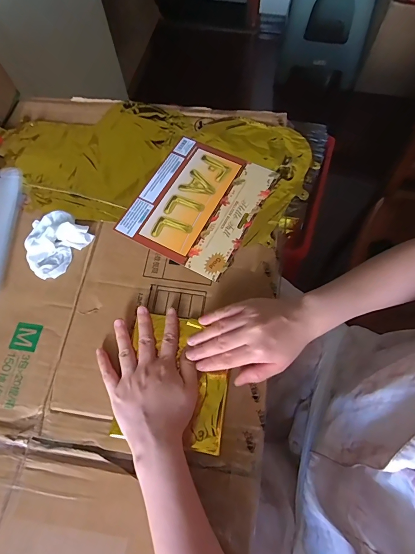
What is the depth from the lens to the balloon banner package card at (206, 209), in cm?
46.9
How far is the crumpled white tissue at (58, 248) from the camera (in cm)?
44.2
